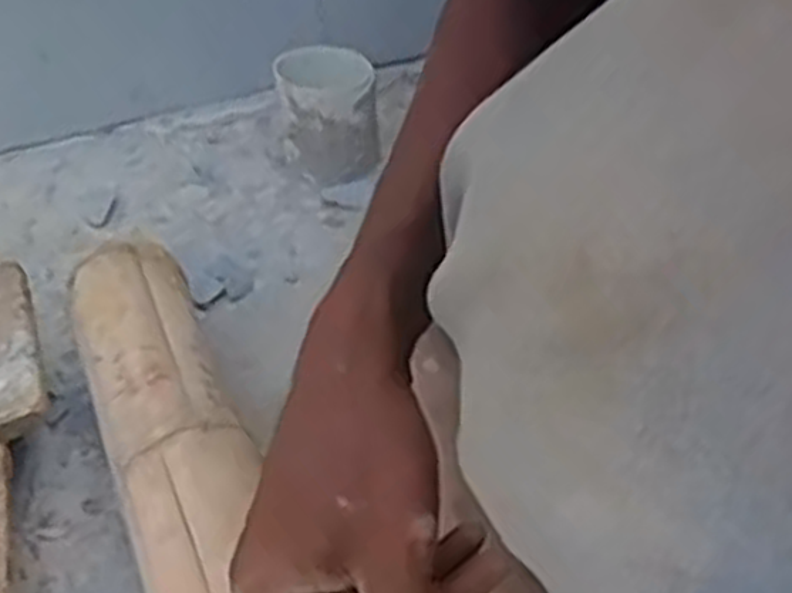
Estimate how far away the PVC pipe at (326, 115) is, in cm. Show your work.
Opposite edges: (326, 45), (326, 186)
True span ≈ 12.9 cm
Span in pixels = 186 - 45 = 141 px
Focal length ≈ 1070 px
Depth = focal length × true span / span in pixels = 1070 × 12.9 / 141 = 97.9 cm
